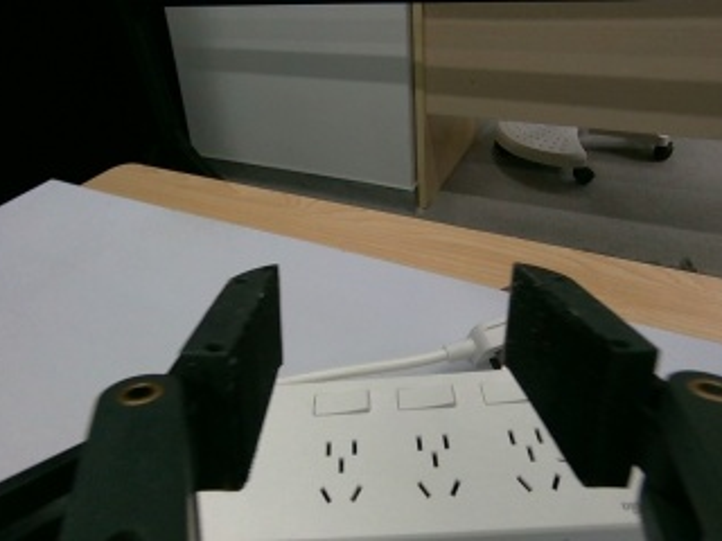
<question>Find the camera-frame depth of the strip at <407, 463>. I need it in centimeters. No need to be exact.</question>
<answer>It's about 23 cm away.</answer>
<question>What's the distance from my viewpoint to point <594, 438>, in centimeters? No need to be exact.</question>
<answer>Roughly 8 cm.</answer>
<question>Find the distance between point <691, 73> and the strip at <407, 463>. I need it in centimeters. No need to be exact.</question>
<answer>Estimated: 128 cm.</answer>
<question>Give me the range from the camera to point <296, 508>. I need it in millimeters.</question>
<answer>Maybe 213 mm.</answer>
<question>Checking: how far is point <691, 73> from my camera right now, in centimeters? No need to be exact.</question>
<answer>113 cm, roughly.</answer>
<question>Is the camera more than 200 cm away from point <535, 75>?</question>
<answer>Nope.</answer>
